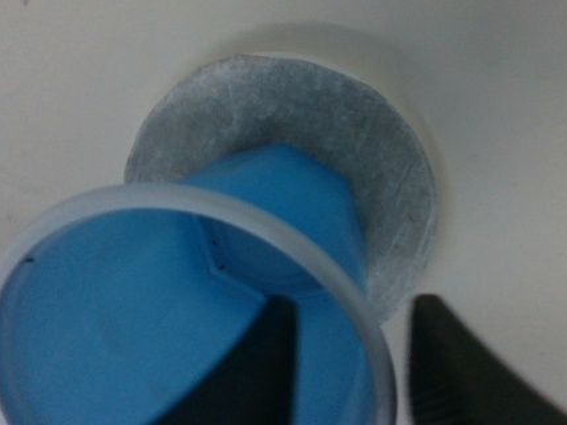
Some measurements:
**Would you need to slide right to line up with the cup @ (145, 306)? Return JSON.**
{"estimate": false}

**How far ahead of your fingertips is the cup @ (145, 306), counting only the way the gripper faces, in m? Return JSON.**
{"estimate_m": 0.041}

